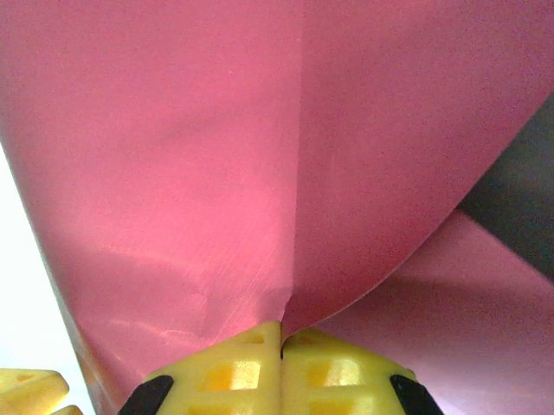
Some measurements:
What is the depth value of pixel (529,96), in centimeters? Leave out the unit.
9.3
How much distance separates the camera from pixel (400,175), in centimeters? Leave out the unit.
10.8
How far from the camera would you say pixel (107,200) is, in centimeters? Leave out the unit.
14.7
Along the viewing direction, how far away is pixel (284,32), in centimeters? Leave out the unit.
11.4
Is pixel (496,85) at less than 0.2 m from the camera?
yes
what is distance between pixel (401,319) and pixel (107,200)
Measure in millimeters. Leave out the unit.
127
